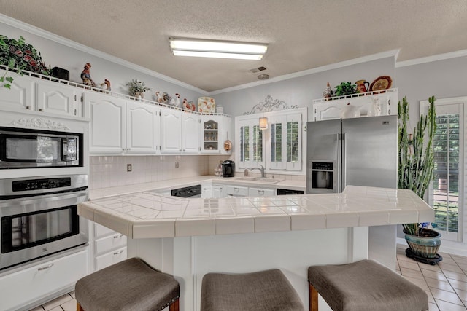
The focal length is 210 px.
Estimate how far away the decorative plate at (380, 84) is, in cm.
261.7
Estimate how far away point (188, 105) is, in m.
3.78
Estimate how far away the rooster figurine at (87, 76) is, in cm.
238.3
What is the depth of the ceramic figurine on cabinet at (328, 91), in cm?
290.8
